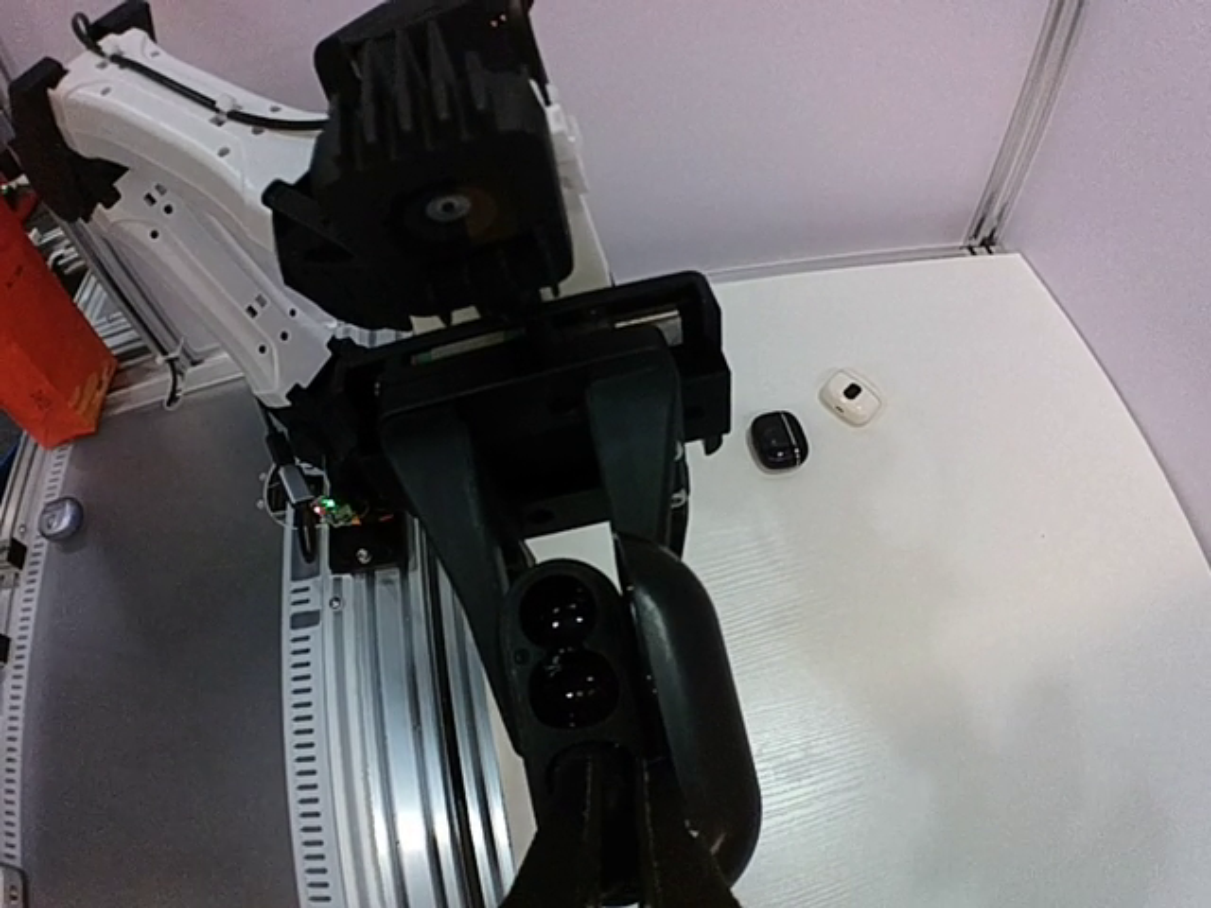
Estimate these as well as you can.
Suppose the photo fades out column by column, beginning on the right. Is the whitish earbud near (850,396) gone before the middle of the picture?
yes
Moving sideways at a steady speed, the whitish earbud near (850,396) would exit the picture slowest by heading which way, left or right?
left
